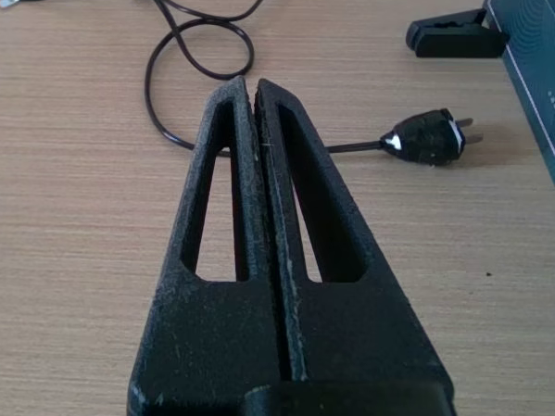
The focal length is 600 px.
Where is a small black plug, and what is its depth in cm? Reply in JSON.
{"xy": [427, 139], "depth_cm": 32.5}
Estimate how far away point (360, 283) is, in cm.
8.1
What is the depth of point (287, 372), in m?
0.072
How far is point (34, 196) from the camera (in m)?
0.327
